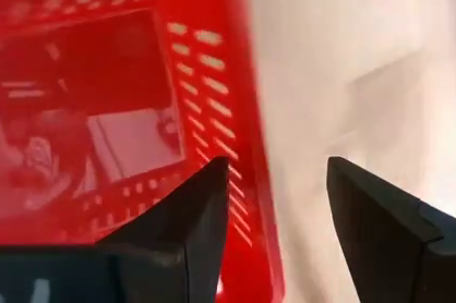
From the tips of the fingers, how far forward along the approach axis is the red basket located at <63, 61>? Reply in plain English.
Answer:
Along the gripper's pointing direction, the red basket located at <63, 61> lies ahead of the fingertips by 2.4 cm.
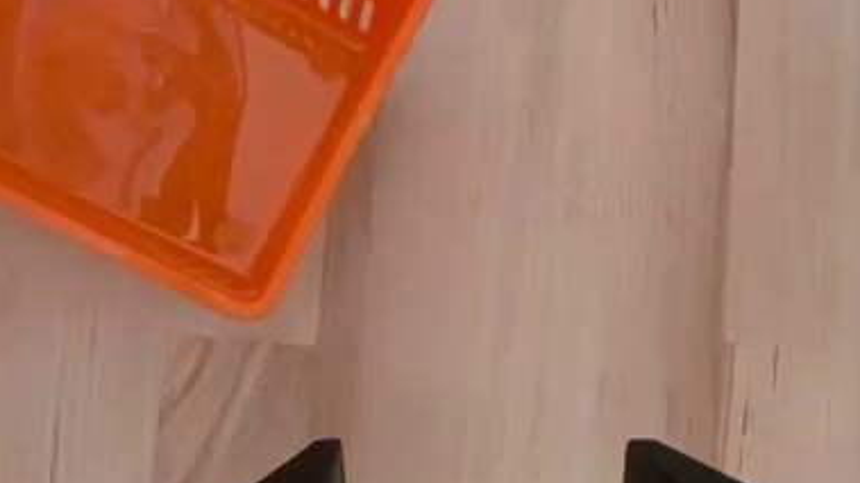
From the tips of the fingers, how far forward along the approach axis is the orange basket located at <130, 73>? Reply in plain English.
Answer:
Along the gripper's pointing direction, the orange basket located at <130, 73> lies ahead of the fingertips by 14.3 cm.
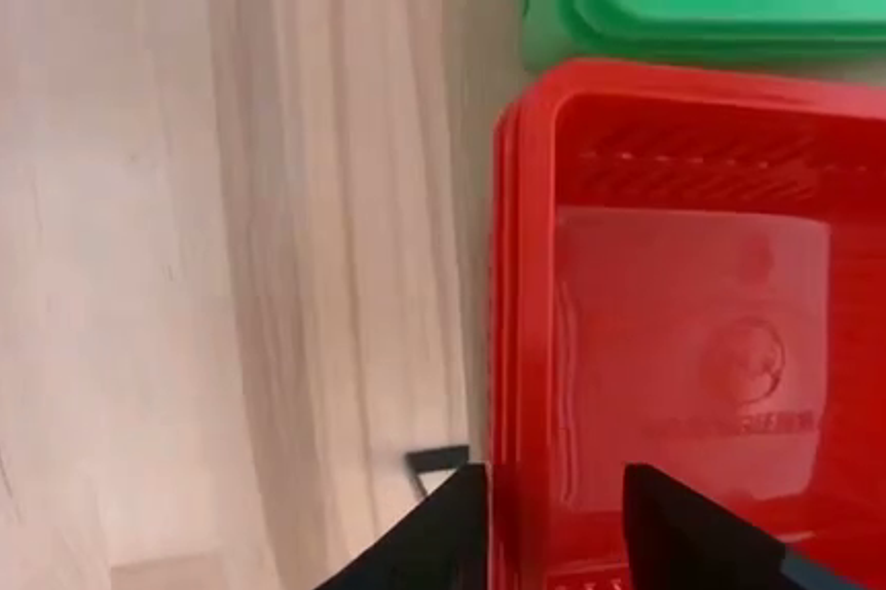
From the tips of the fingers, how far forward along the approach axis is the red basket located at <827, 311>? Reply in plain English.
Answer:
Along the gripper's pointing direction, the red basket located at <827, 311> lies ahead of the fingertips by 12.7 cm.
